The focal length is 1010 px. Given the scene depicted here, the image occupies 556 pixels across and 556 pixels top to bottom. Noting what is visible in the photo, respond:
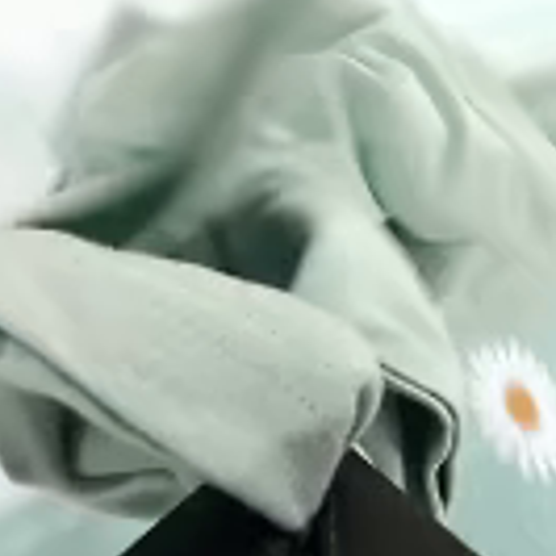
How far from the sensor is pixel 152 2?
740 mm

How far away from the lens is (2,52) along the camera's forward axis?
64.2cm

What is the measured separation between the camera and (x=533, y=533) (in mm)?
756

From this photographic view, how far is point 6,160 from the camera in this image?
0.61 m

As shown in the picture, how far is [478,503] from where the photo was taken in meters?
0.74

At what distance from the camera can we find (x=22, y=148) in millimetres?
625

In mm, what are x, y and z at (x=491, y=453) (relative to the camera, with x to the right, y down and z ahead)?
(165, 136, 768)

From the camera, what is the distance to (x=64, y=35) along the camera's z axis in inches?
26.72

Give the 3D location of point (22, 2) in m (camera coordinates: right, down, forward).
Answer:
(-0.166, -0.180, 0.667)

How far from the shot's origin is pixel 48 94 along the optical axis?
25.65 inches

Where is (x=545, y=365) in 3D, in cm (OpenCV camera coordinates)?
(23.1, 7.6, 85.8)

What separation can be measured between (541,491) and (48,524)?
41.2 centimetres

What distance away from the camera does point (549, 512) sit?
30.56 inches
